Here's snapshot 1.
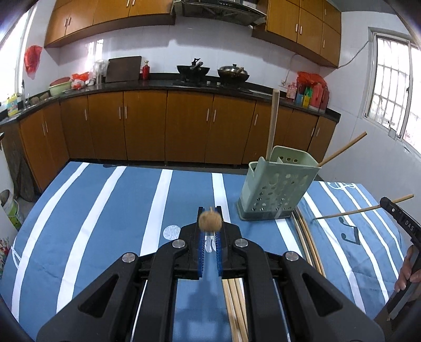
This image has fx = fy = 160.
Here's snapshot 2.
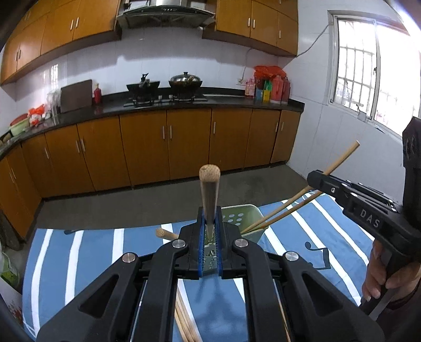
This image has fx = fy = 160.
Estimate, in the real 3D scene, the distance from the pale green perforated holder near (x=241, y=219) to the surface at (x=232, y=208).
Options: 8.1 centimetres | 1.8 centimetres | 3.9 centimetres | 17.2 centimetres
3.9 centimetres
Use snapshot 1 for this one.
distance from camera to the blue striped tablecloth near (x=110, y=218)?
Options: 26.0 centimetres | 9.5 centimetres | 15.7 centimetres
26.0 centimetres
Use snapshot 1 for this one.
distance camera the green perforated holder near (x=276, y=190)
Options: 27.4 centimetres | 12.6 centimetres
27.4 centimetres
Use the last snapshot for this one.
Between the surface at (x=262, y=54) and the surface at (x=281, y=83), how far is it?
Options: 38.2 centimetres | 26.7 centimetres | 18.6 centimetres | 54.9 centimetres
54.9 centimetres
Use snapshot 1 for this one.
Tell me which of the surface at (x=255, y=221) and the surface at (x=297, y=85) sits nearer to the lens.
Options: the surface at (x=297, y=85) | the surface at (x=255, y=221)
the surface at (x=255, y=221)
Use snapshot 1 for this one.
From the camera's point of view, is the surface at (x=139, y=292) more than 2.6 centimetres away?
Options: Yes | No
Yes
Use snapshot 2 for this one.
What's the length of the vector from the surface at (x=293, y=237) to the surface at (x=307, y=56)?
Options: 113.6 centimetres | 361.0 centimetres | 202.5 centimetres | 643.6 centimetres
202.5 centimetres
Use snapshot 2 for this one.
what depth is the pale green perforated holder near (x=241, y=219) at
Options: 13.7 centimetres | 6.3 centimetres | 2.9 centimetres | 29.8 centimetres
29.8 centimetres
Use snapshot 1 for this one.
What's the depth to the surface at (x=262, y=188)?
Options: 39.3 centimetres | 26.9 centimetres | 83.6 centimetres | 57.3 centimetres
26.9 centimetres
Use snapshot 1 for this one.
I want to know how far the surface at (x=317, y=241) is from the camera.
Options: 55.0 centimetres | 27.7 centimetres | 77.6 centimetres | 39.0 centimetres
27.7 centimetres
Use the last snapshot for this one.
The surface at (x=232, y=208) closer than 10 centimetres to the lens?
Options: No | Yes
No
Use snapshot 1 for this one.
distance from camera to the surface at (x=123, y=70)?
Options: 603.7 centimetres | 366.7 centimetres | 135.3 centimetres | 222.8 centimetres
135.3 centimetres
